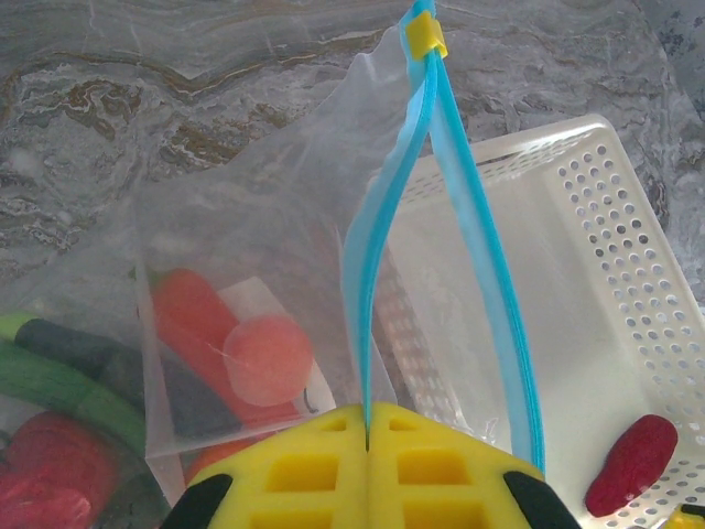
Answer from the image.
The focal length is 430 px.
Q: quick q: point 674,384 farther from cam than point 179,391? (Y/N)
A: Y.
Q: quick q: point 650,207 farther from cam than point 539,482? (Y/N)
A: Y.
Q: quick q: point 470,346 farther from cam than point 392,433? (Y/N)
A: Y.
